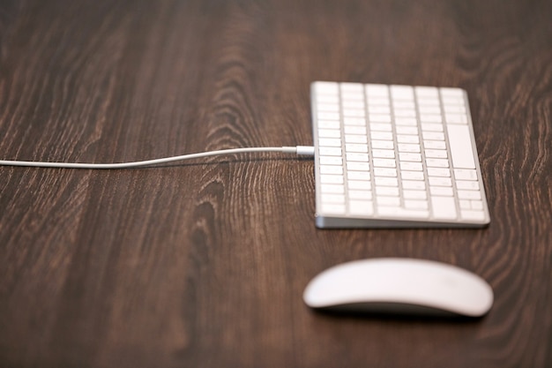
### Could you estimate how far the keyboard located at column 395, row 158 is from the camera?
578 mm

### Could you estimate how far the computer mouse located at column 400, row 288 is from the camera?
486 mm

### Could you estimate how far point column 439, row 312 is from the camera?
495 mm

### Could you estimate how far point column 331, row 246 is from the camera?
536 mm

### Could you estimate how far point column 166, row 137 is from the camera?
605 mm

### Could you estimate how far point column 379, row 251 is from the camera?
534 mm

